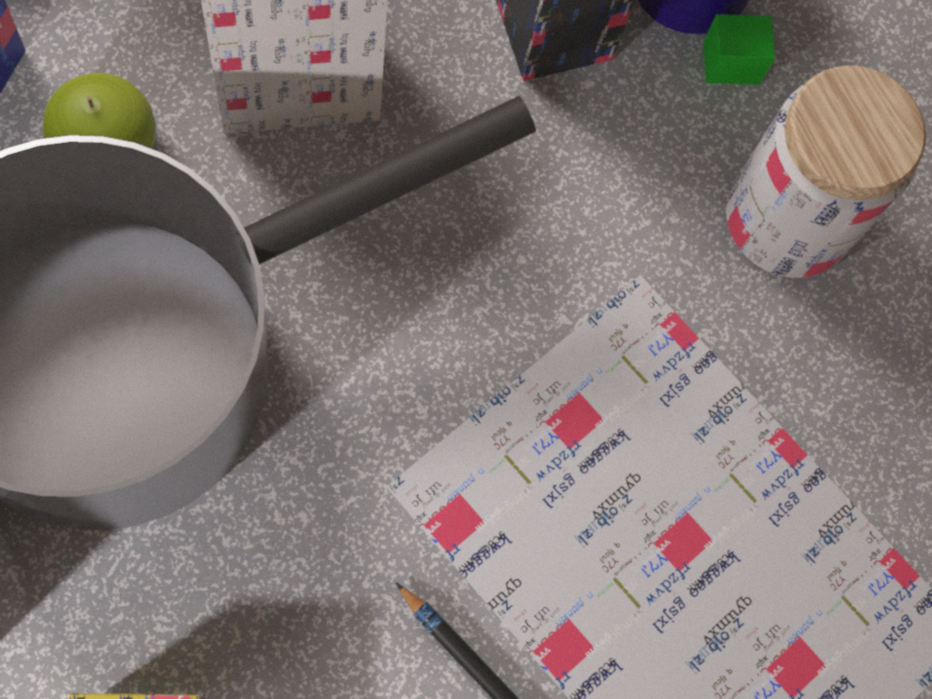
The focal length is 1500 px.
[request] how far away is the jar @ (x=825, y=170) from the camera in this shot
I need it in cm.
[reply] 82.4 centimetres.
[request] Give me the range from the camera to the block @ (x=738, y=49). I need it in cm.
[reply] 95.5 centimetres.
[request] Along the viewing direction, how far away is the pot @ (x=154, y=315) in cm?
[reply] 90.8 centimetres.
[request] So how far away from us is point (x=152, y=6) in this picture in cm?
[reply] 97.2 centimetres.
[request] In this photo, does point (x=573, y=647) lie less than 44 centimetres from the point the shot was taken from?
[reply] Nope.
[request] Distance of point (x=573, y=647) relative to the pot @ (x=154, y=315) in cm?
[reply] 32.0 centimetres.
